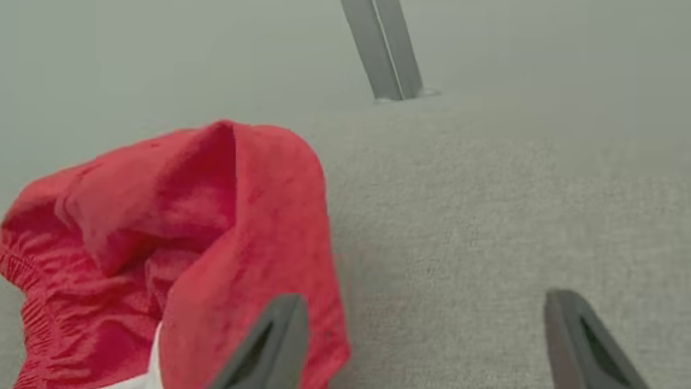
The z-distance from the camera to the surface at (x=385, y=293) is 28 centimetres.
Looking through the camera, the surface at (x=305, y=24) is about 84 centimetres away.
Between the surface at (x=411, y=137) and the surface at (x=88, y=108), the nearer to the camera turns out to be the surface at (x=411, y=137).
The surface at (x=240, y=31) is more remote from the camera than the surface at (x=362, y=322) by 60 centimetres.
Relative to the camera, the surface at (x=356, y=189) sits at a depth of 38 centimetres.
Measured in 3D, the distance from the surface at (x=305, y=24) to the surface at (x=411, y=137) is 47 centimetres.
